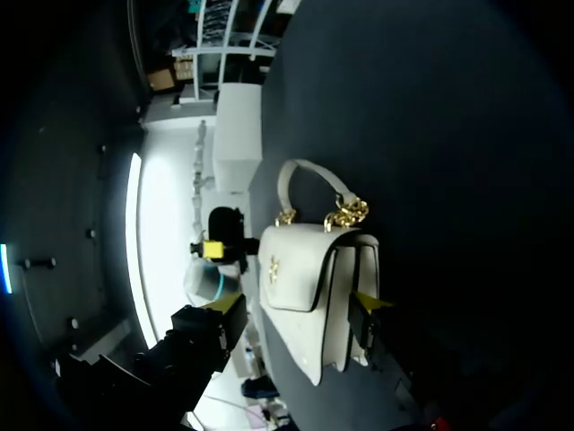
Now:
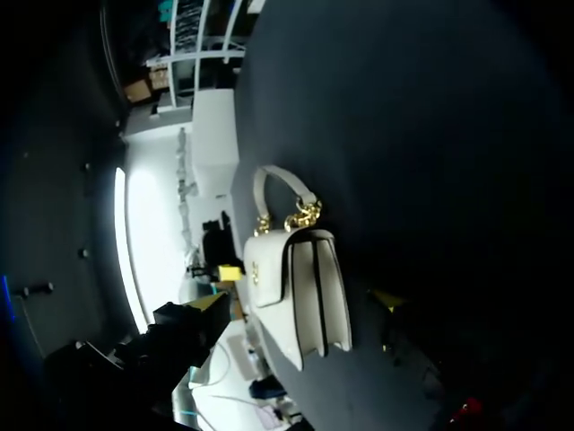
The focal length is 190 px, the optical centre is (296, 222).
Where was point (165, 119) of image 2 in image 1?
[186, 111]
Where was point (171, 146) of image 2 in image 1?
[191, 138]
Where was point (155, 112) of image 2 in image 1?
[177, 102]
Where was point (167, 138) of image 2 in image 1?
[187, 129]
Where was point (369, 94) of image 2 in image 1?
[434, 106]
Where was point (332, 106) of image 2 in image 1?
[386, 111]
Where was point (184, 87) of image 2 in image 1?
[208, 81]
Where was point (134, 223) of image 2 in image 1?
[146, 209]
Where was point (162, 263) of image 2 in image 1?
[170, 252]
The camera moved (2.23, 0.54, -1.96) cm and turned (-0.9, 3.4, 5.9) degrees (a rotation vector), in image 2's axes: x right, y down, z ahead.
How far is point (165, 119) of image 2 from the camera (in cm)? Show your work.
Match in image 1: (186, 111)
Lens distortion: too large to triangulate
Estimated depth ≈ 242.3 cm
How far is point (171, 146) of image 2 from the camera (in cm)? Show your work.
Match in image 1: (191, 138)
Lens distortion: too large to triangulate
Estimated depth ≈ 262.2 cm
